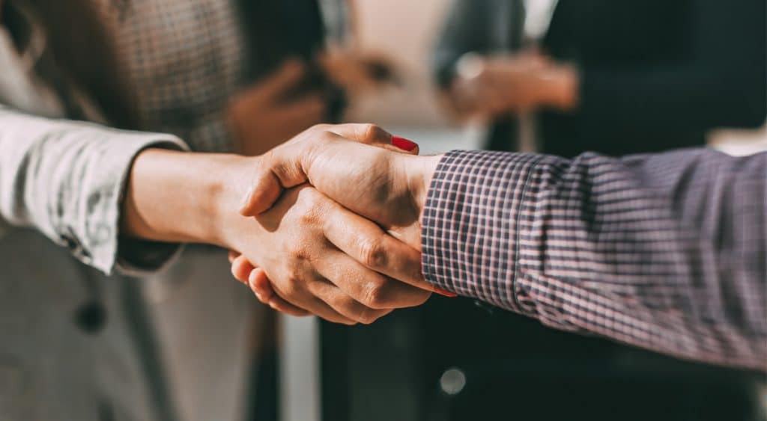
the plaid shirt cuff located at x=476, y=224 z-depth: 63.2 cm.
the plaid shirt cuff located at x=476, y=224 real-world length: 10.5 cm.
